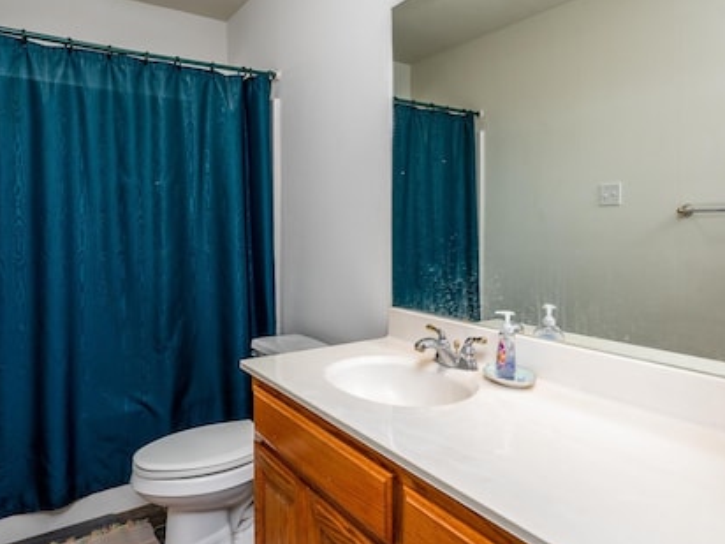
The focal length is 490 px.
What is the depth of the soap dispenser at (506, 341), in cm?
121.2
